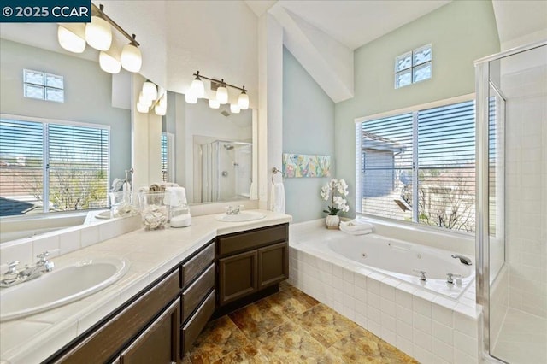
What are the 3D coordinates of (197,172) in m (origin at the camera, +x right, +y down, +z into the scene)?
(-0.79, -0.10, 2.39)

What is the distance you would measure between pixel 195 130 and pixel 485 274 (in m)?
2.67

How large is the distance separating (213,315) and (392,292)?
59.2 inches

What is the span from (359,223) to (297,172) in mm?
1131

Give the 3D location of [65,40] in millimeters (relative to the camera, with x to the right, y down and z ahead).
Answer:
(-1186, -806, 1301)

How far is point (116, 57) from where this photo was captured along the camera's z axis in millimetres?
1662

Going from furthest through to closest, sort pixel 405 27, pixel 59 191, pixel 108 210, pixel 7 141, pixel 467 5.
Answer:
pixel 405 27, pixel 467 5, pixel 108 210, pixel 59 191, pixel 7 141

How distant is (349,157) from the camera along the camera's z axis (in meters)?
3.51

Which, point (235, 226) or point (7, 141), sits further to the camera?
point (235, 226)

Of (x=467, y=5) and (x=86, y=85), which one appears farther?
(x=467, y=5)

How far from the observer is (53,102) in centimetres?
122

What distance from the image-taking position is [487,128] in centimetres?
149

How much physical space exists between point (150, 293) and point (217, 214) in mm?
1472

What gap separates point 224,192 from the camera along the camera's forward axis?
2.64m

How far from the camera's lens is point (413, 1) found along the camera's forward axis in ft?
8.34

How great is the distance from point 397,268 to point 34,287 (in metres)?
3.09

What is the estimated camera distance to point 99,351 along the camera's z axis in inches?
32.3

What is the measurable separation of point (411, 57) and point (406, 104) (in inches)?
22.6

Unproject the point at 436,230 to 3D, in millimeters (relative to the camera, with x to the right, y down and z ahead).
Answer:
(1871, 555, 2623)

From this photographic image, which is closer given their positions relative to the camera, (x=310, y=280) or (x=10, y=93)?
(x=10, y=93)

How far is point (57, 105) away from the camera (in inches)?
48.7

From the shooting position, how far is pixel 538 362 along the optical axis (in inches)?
58.7

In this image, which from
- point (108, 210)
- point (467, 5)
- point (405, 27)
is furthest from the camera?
point (405, 27)
